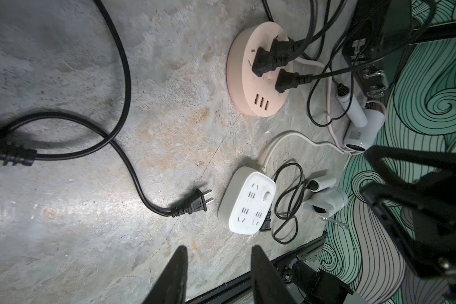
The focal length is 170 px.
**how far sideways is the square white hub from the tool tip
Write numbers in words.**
Right: two inches.

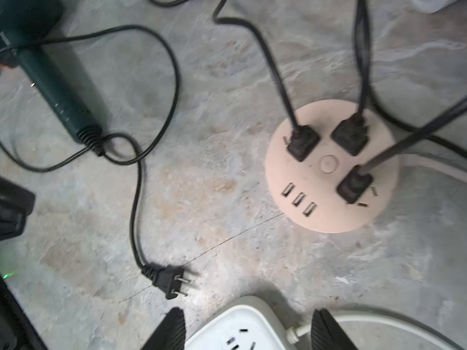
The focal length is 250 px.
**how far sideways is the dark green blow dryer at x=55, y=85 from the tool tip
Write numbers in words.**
Left: nine inches.

